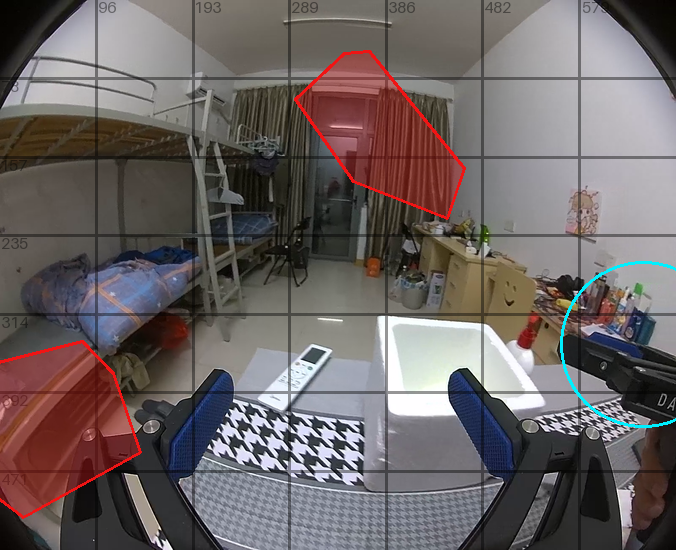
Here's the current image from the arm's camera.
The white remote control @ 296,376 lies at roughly 0.4 m from the camera.
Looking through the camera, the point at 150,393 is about 1.2 m away.
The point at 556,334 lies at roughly 0.8 m from the camera.
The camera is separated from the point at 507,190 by 1.9 m.
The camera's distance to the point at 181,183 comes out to 2.5 m.
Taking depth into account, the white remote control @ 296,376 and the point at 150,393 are 1.4 m apart.
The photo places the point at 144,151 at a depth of 1.4 m.
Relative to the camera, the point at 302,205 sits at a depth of 3.6 m.
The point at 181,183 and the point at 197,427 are 3.3 m apart.
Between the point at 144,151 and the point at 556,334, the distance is 2.9 m.
